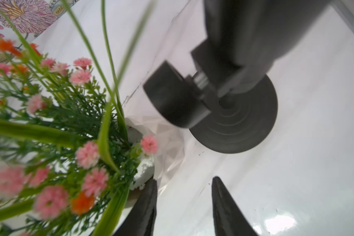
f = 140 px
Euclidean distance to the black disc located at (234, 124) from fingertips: 0.098m.
